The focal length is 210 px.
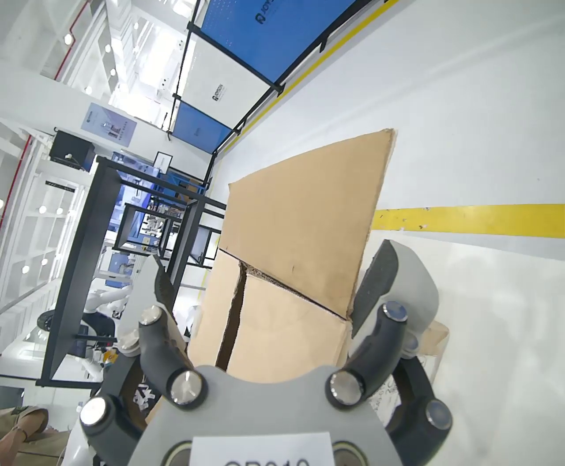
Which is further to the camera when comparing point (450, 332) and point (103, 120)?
point (103, 120)

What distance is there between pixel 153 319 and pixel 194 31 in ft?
9.43

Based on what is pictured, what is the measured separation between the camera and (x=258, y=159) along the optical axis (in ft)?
8.06

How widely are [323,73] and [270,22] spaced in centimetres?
68.1

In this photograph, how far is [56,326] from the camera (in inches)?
24.27

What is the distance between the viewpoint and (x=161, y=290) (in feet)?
0.30

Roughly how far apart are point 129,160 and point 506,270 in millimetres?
3897

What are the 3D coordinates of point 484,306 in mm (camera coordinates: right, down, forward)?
(194, 64, 186)

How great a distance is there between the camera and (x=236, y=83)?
8.456ft

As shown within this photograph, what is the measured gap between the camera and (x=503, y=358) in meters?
0.16

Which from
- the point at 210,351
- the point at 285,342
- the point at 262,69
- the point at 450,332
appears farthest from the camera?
the point at 262,69

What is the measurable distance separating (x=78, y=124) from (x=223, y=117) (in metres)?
1.89

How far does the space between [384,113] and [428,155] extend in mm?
418

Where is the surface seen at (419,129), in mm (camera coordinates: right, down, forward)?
(654, -486, 919)

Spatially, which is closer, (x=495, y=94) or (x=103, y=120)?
(x=495, y=94)

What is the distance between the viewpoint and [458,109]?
0.79 meters

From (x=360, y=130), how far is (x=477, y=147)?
66.0cm

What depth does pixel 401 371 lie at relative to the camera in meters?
0.07

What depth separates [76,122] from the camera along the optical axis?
2.56m

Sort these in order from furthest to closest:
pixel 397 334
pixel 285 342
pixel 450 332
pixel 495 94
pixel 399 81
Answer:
pixel 399 81 → pixel 495 94 → pixel 450 332 → pixel 285 342 → pixel 397 334

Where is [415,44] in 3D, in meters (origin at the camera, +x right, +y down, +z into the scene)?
(0.762, -1.042, 1.035)

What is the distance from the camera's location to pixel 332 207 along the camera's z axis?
5.08 inches
